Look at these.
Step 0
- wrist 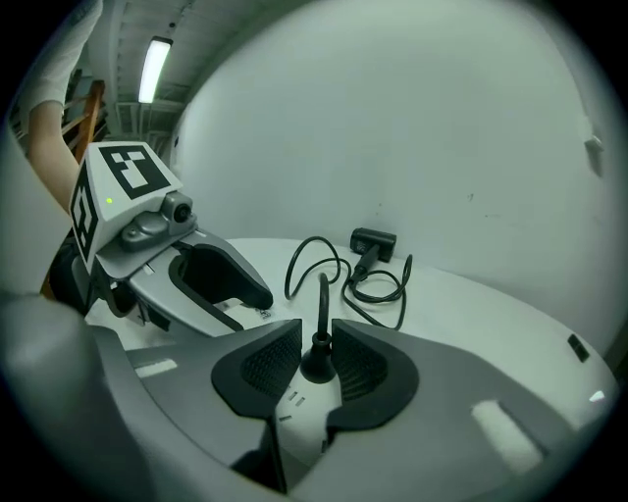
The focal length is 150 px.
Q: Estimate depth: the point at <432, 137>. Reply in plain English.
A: About 277 mm from the camera.
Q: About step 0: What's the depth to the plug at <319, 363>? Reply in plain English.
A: The camera is 95 mm from the plug at <319, 363>.
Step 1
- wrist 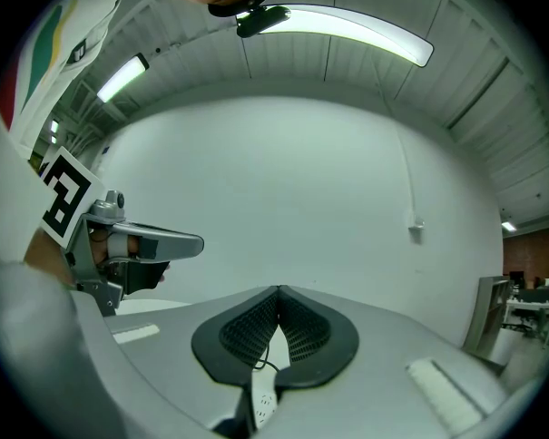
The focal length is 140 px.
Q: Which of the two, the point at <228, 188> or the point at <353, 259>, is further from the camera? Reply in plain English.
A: My answer is the point at <228, 188>.
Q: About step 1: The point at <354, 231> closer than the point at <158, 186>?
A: yep
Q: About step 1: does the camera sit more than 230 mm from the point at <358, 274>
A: yep
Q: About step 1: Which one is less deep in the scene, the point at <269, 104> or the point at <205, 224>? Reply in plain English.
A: The point at <205, 224> is closest.
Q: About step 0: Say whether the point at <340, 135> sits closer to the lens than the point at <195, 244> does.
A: nope
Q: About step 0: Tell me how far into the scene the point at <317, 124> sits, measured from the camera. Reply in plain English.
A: Close to 427 mm.
